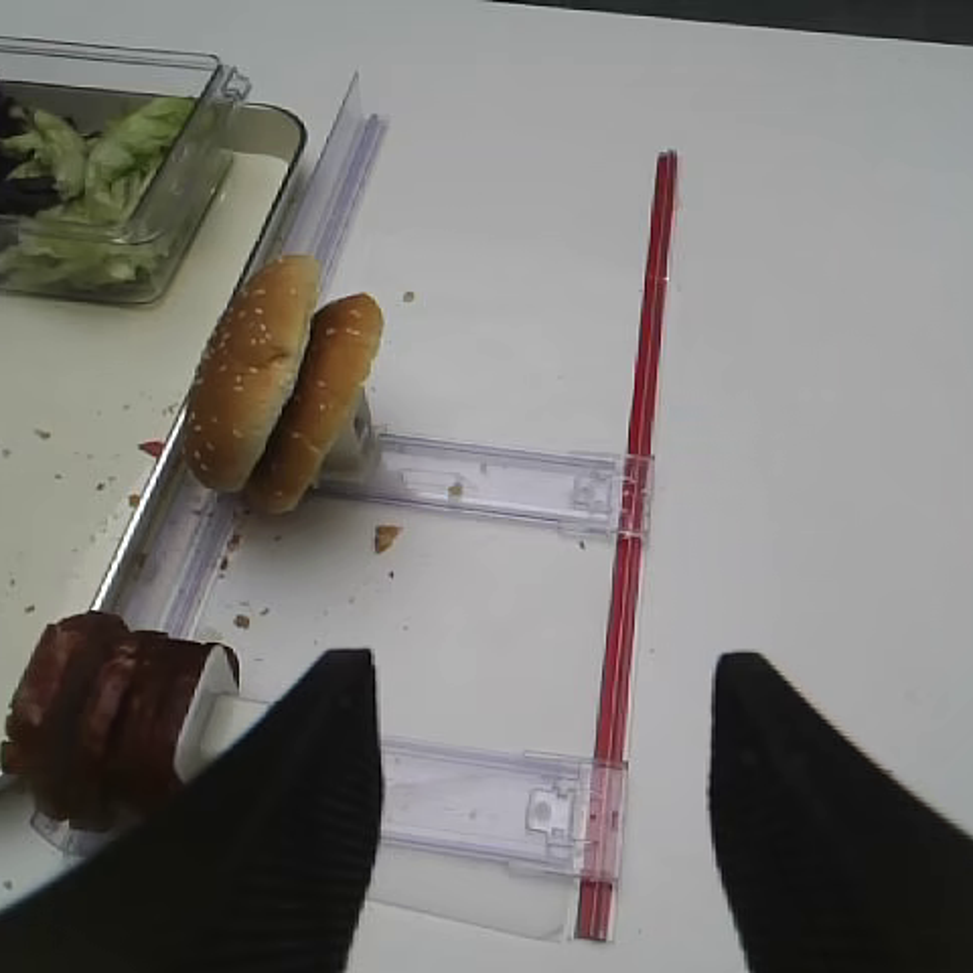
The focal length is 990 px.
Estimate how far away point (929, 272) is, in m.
0.499
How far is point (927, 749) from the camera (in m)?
0.353
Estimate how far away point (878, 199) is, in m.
0.533
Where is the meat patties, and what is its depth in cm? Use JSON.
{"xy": [106, 706], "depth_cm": 29.1}
